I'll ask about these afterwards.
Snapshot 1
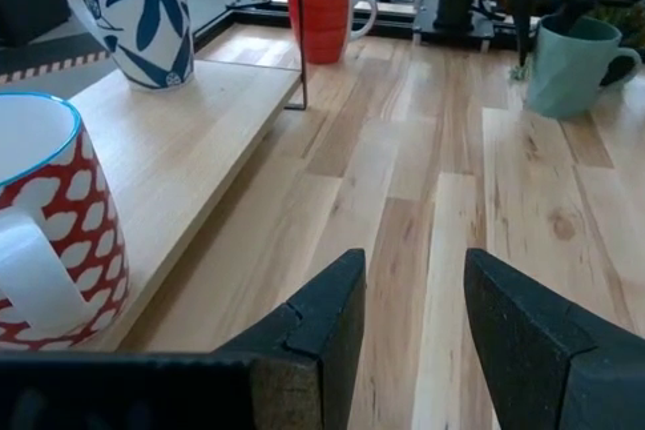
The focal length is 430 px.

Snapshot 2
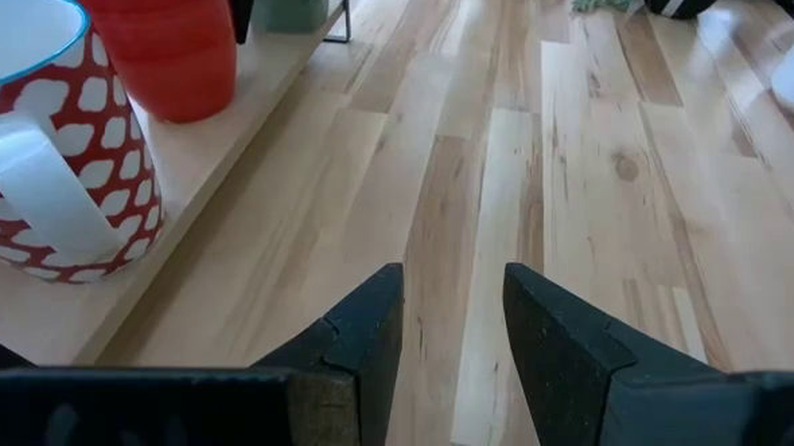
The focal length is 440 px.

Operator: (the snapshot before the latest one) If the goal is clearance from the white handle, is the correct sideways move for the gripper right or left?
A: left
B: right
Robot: B: right
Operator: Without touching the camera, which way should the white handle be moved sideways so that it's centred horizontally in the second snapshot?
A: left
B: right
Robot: B: right
